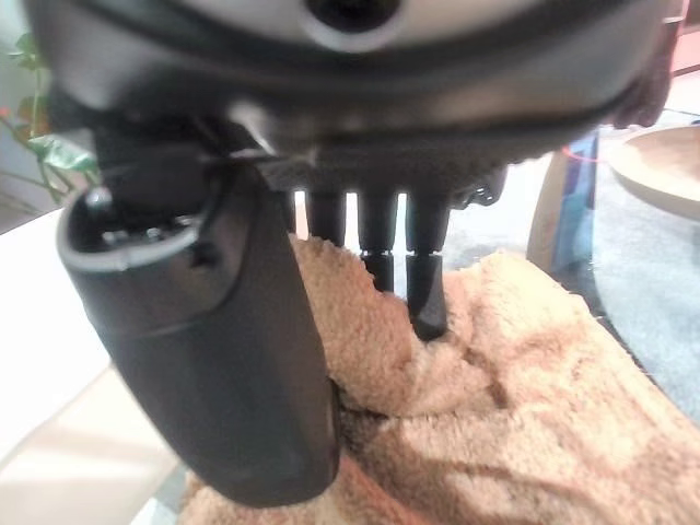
Tell me how far into the scene the spot at pixel (492, 158) sits, measured from the camera. Report lengths in centimetres. Number only.
6.1
How far does the camera sit from the spot at pixel (525, 158)? Report lengths in centimetres. Number only.
6.2
I need to know: is the spot at pixel (614, 395) over 20 centimetres from the camera?
nope
What's the range from the camera to the spot at pixel (481, 368)? Report lengths in centimetres. Number only.
8.9
How much distance separates the camera from the spot at pixel (335, 331)? Report lengths in centimetres. Number only.
7.9
Range to the spot at pixel (448, 311)? Report lengths in centimetres. Number only.
9.6
How far away from the viewer does the spot at pixel (339, 302) sit? Report lengths in centimetres. Number only.
8.0
